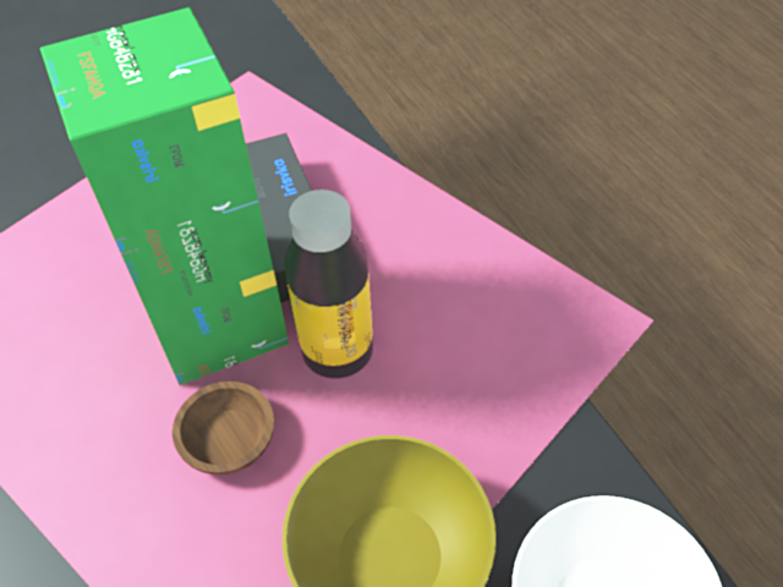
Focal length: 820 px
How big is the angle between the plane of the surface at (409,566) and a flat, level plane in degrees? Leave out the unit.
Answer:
0
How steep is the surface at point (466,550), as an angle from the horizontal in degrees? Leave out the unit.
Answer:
44
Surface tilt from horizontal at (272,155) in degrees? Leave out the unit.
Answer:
0
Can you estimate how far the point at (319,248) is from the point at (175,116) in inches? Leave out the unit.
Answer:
4
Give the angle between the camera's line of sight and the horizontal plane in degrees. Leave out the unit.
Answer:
53
